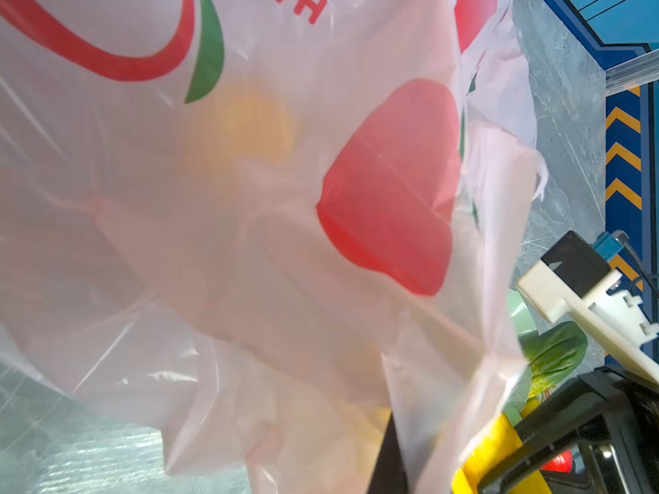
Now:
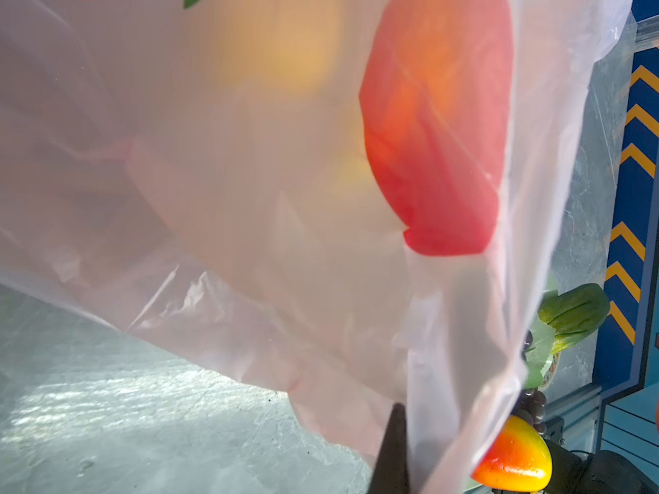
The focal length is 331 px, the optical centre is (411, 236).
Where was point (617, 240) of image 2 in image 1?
hidden
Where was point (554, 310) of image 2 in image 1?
[535, 350]
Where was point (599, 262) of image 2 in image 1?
hidden
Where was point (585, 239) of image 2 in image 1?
hidden
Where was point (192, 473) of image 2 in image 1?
out of view
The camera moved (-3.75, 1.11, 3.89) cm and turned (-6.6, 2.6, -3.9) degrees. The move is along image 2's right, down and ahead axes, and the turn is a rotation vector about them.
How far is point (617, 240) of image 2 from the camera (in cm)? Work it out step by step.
Match in image 1: hidden, so can't triangulate
Depth ≈ 74.7 cm
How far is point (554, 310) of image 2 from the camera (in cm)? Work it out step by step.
Match in image 1: (535, 350)
Lens distortion: small, but non-square pixels can throw off triangulation
Depth ≈ 35.1 cm
